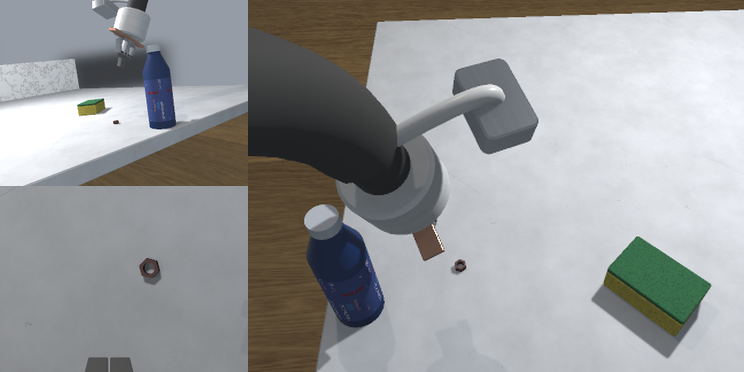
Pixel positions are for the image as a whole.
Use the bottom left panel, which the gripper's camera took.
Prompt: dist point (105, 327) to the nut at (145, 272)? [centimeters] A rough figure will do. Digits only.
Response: 5

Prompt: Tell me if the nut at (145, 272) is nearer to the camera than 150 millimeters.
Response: No

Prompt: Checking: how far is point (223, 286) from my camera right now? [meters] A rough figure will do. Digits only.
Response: 0.26

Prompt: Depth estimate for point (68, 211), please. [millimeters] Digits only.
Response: 287

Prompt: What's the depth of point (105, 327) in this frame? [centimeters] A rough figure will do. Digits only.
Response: 29

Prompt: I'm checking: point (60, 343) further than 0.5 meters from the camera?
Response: No

